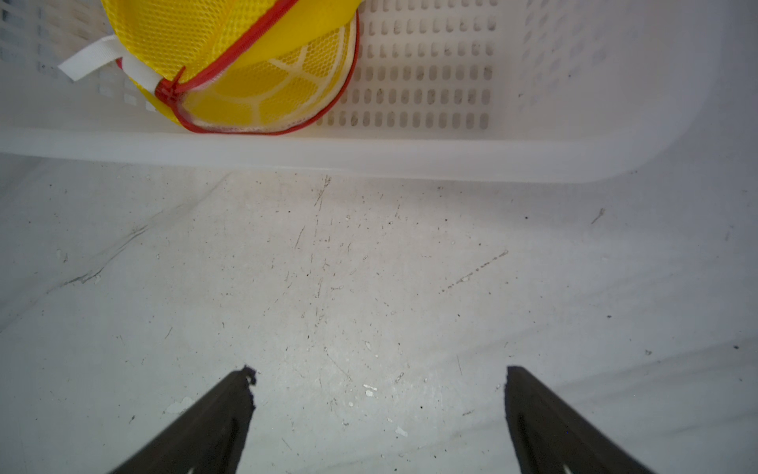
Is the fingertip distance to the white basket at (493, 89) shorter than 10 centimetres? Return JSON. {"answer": false}
